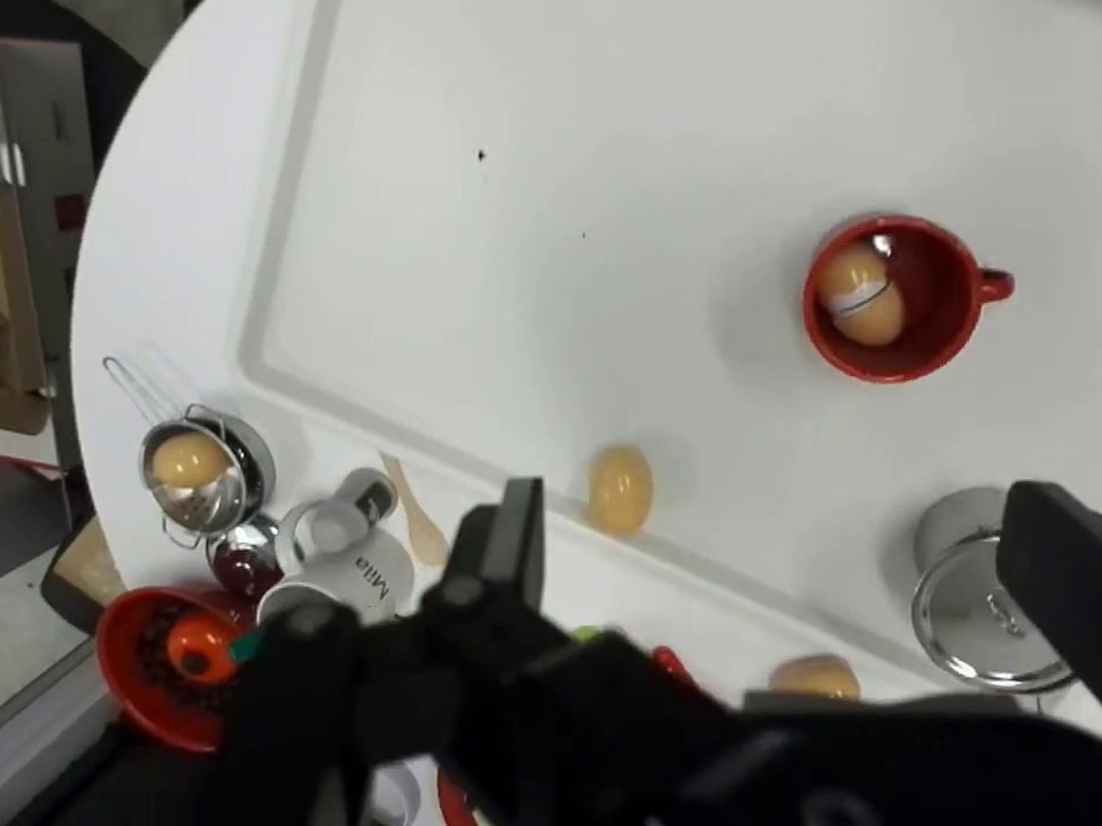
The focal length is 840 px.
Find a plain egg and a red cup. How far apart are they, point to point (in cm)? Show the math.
Plain egg: pixel (620, 491), depth: about 57.0 cm
Red cup: pixel (938, 304), depth: about 48.1 cm
Difference in the image plane: about 21.4 cm
Depth difference = 57.0 - 48.1 = 8.9 cm
Total distance = sqrt(difference in the image plane^2 + depth difference^2) = sqrt(21.4^2 + 8.9^2) = 23.2 cm
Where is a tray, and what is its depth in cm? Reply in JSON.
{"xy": [414, 264], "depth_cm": 59.2}
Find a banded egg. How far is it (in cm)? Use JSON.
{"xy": [863, 297], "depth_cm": 48.6}
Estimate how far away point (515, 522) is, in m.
0.137
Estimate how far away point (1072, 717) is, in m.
0.596
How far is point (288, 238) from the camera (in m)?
0.608
